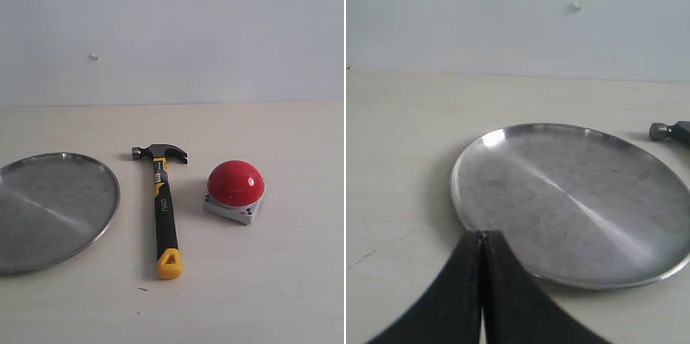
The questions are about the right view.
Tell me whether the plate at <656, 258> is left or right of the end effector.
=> Right
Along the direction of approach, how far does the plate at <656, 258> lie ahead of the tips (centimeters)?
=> 18 cm
